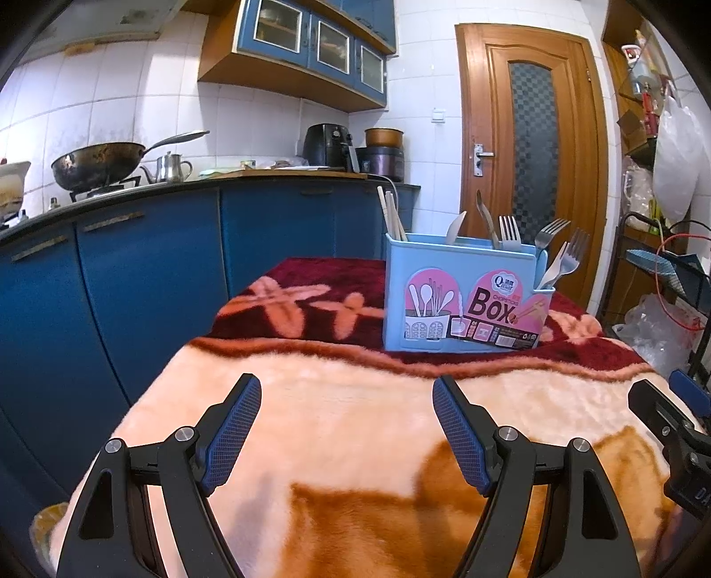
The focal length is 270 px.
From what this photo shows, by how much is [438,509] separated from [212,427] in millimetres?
123

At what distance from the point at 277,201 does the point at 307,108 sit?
971 mm

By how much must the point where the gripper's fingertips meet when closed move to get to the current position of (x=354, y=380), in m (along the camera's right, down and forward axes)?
(0.004, 0.027, 0.087)

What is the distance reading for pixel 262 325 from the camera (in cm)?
30.5

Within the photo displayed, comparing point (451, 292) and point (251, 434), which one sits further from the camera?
point (451, 292)

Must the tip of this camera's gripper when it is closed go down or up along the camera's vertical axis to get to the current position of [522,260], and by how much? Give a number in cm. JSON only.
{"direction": "up", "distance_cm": 7.6}

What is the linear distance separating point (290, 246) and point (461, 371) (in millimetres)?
734

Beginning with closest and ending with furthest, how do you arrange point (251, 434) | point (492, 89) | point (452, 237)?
1. point (251, 434)
2. point (452, 237)
3. point (492, 89)

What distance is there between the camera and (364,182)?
1.09 meters

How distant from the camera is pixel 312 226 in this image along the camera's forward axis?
916mm

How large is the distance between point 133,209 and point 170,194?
9.8 centimetres

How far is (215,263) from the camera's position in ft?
2.13

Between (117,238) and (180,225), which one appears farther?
(180,225)

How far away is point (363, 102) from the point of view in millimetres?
1323

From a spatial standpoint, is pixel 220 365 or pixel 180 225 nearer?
pixel 220 365

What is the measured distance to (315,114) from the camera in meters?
1.34

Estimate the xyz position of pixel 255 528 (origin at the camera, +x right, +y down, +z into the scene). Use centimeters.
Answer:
(-4.9, 11.6, 10.1)

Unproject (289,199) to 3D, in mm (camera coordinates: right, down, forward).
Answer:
(-186, -323, 793)

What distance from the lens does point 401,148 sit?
136.5 cm

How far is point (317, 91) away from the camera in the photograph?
1126 mm

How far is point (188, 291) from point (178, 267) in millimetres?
70

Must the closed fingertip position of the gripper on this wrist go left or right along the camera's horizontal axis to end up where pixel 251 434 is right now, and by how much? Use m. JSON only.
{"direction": "left", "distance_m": 0.066}

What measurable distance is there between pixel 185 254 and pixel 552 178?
1.59m

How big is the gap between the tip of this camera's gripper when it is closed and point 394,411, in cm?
7.6

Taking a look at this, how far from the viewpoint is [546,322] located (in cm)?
31.5

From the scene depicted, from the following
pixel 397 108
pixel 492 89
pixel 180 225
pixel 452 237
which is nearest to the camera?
pixel 452 237

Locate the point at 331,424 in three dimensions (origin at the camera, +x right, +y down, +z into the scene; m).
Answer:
(-0.012, 0.081, 0.174)
